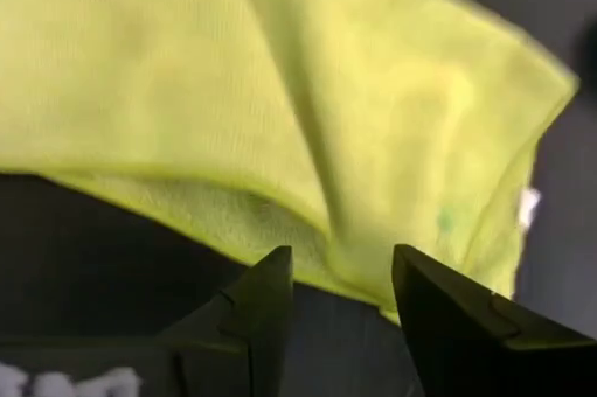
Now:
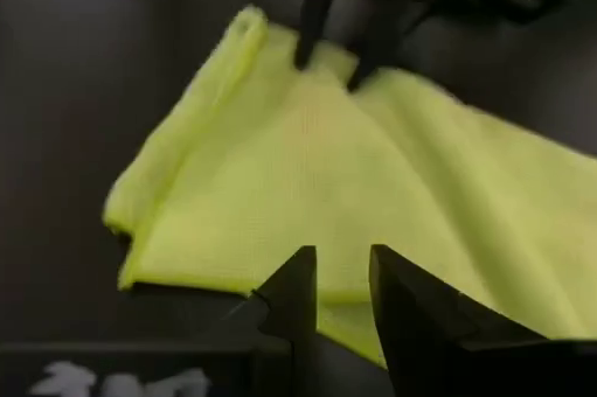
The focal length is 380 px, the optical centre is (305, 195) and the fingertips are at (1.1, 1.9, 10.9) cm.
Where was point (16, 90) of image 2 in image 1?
out of view
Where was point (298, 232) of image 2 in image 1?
[99, 99]
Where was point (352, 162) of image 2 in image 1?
out of view
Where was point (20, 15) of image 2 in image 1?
out of view
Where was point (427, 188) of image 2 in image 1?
[263, 36]
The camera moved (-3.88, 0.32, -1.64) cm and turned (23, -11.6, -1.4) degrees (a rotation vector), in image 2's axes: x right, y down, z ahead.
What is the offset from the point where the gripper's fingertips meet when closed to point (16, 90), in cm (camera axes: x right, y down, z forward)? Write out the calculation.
Match in image 1: out of view, so can't triangulate
Depth by eye ≈ 18.7 cm
Right of the camera ≈ -14.4 cm
Down from the camera ≈ -5.3 cm
Offset = (right, down, depth) - fingertips = (-14.4, -5.3, 18.7) - (1.1, 1.9, 10.9) = (-15.5, -7.2, 7.8) cm
Would closing now pinch that exact spot? no
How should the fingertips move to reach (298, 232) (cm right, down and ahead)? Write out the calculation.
Match in image 1: (99, 99)
Lens distortion: small
With the camera's turn undone = (99, 99) rotated by (-23, 11.6, 1.4) degrees = (194, 252)
Parallax in x = 194 - 298 = -104 px
Pixels from centre = 194 - 305 = -111 px
Depth = (focal length * move right - pixels from centre * move ahead) / parallax = (380 * (-3.88) - (-111) * (-1.64)) / (-104) = (-1474.4 - 182.04) / (-104) = -1656.44 / (-104) = 15.9 cm
Right of the camera = (x - centre x) * depth / focal length = (298 - 305) * 15.9 / 380 = -0.3 cm
Down from the camera = (y - centre y) * depth / focal length = (232 - 195) * 15.9 / 380 = 1.5 cm
Offset = (right, down, depth) - fingertips = (-0.3, 1.5, 15.9) - (1.1, 1.9, 10.9) = (-1.4, -0.4, 5.0) cm
Would closing now pinch that exact spot? no
